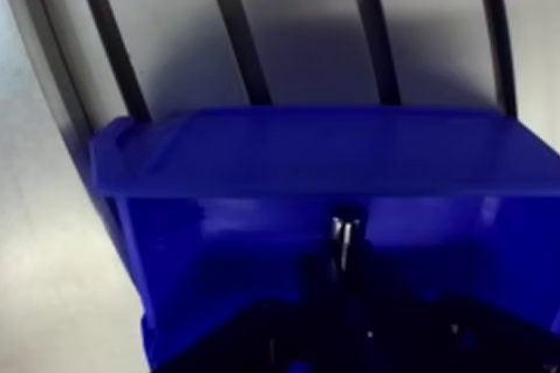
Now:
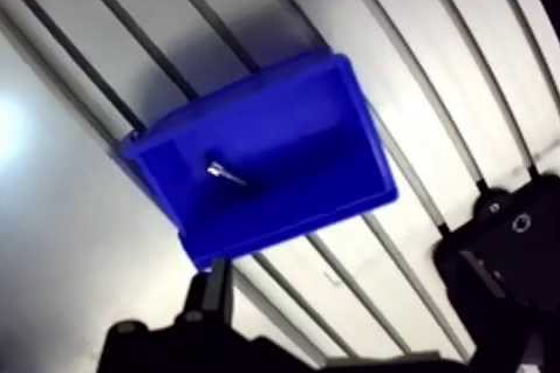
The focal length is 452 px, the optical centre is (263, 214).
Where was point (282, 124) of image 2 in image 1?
[387, 207]
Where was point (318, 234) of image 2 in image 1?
hidden
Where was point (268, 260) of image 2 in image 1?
hidden
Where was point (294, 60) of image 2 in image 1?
[481, 124]
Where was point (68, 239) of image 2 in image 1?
out of view
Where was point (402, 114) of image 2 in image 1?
hidden
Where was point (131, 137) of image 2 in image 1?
[120, 137]
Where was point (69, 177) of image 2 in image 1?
out of view
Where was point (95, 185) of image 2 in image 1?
[27, 179]
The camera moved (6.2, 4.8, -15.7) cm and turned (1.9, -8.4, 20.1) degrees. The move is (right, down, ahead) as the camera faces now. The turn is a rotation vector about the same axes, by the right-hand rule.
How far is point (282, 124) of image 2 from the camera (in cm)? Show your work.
Match in image 1: (387, 207)
Lens distortion: small
With the camera's turn undone = (387, 207) rotated by (-1.9, 8.4, -20.1) degrees = (452, 165)
Disparity in x = 452 - 282 = 170 px
Pixels from centre = 452 - 263 = 189 px
Depth = (focal length * move right - pixels from centre * move ahead) / disparity = (452 * 6.2 - 189 * (-15.7)) / 170 = (2802.4 - (-2967.3)) / 170 = 5769.7 / 170 = 33.9 cm
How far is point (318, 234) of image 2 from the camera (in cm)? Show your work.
Match in image 1: hidden, so can't triangulate
Depth by eye ~ 38.6 cm
